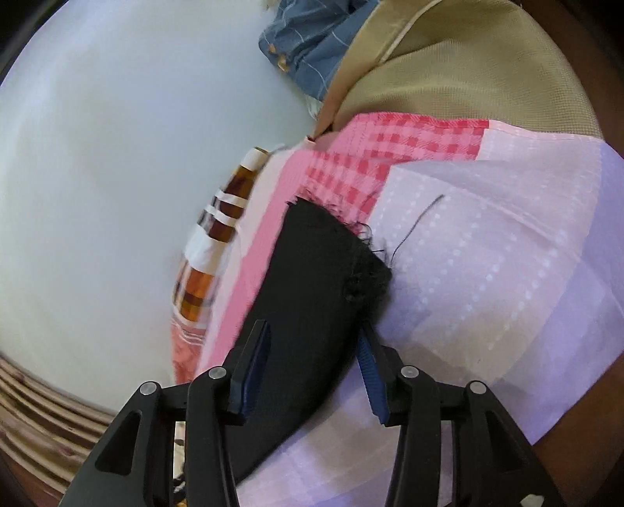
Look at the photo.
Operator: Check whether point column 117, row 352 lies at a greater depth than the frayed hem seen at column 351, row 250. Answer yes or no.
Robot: Yes.
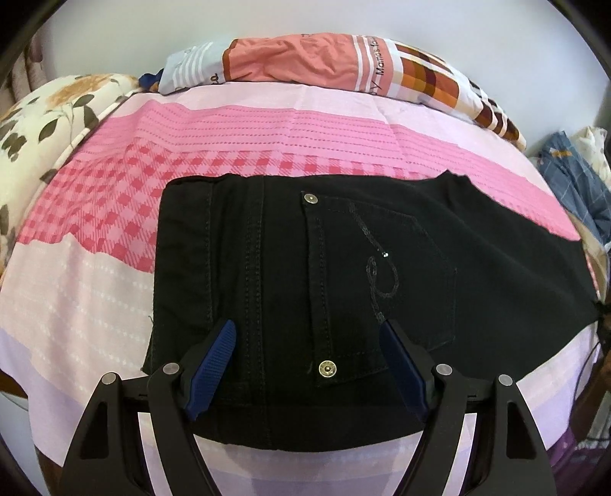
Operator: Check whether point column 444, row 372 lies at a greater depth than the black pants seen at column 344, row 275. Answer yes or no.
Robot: No.
